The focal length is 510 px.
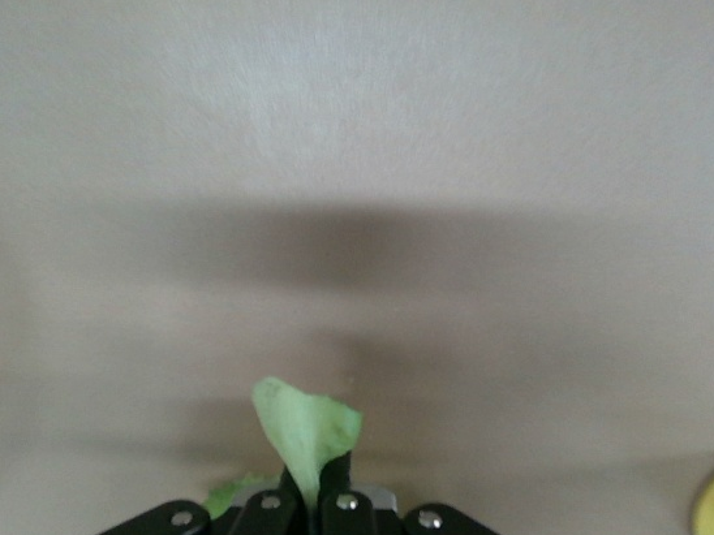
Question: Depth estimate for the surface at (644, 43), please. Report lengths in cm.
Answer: 17.5 centimetres or so.

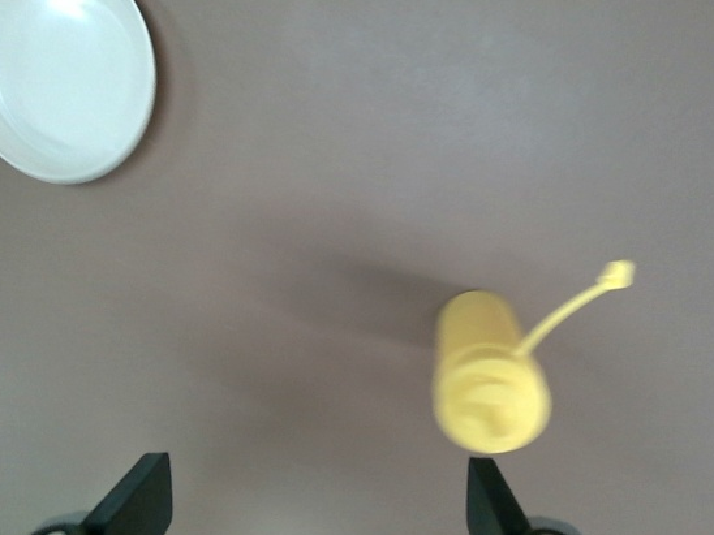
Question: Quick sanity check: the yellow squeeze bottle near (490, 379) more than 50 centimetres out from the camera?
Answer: no

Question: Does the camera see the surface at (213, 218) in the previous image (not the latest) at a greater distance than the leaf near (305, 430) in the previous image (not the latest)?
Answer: yes

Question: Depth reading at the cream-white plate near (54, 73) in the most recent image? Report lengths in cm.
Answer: It's about 46.8 centimetres away.

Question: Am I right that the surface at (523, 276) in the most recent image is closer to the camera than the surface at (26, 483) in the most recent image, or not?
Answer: yes

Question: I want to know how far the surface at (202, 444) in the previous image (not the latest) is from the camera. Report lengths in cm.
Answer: Roughly 20.9 centimetres from the viewpoint.

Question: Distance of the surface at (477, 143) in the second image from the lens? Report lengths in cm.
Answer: I'd say 42.1 centimetres.

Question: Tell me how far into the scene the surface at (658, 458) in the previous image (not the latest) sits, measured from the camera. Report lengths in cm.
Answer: 20.8 centimetres.

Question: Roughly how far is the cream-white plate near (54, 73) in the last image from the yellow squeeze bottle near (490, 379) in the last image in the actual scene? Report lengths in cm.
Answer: The distance is about 46.8 centimetres.

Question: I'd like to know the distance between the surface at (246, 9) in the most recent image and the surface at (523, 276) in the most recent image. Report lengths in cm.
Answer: Estimated: 32.8 centimetres.

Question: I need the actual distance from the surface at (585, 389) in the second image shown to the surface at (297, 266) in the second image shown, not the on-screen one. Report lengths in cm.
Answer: It comes to 28.4 centimetres.

